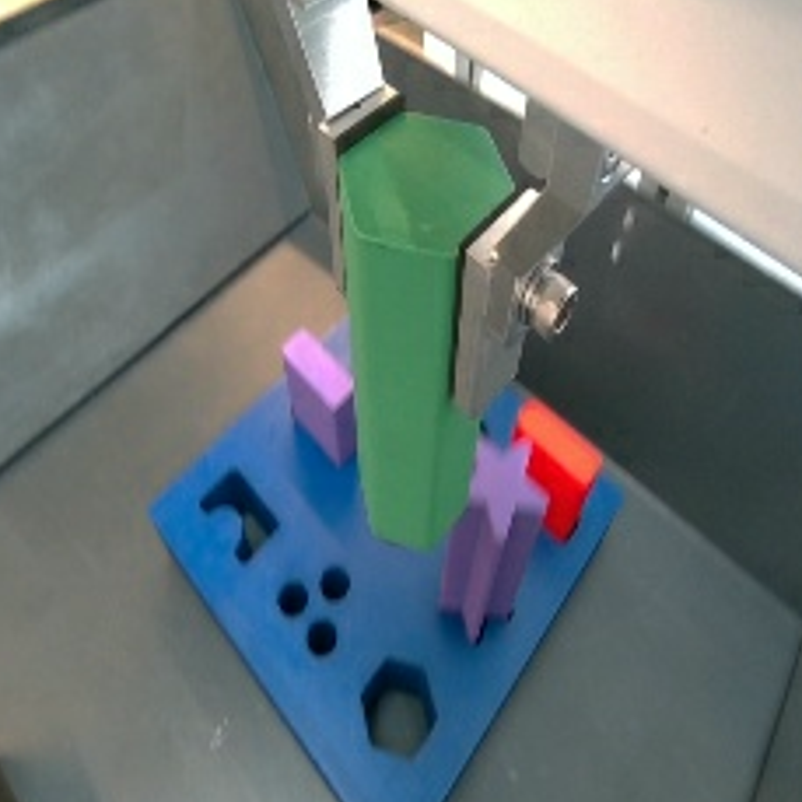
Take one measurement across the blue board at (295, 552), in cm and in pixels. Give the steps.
Real span ≈ 23.9 cm
Endpoints: (176, 481), (512, 683)
Span in pixels = sqrt((512 - 176)^2 + (683 - 481)^2) = 392 px
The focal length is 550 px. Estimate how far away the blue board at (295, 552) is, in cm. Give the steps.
Distance from the camera = focal length * real span / span in pixels = 550 * 23.9 / 392 = 33.5 cm
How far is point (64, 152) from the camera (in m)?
0.453
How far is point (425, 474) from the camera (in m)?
0.158
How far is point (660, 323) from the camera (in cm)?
37.4
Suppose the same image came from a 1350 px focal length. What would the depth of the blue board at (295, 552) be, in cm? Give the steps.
Distance from the camera = focal length * real span / span in pixels = 1350 * 23.9 / 392 = 82.3 cm
